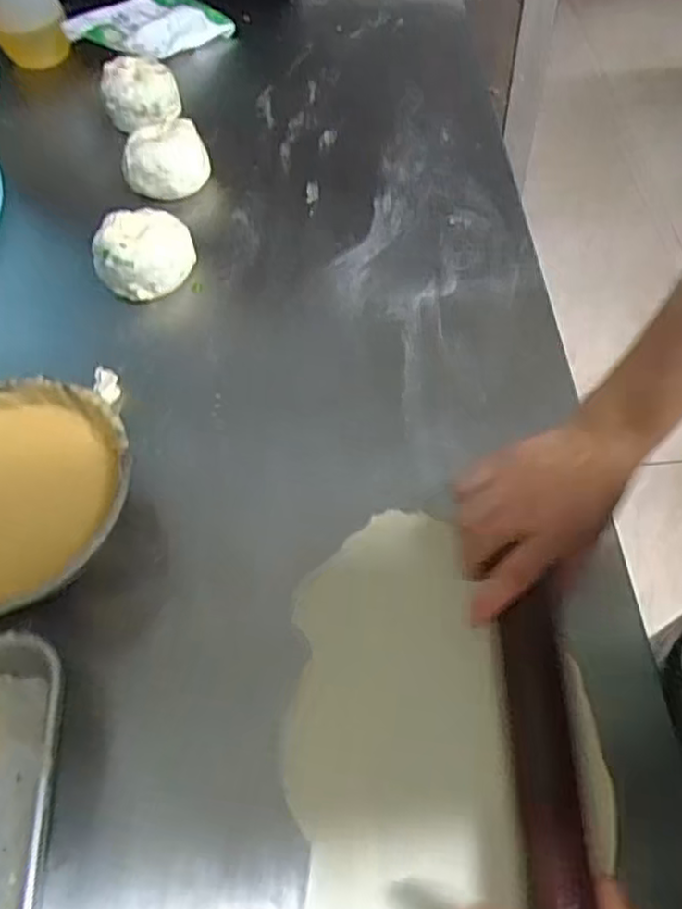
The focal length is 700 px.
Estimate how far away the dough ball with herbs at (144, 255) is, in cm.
62.6
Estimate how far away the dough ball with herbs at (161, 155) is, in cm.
69.4
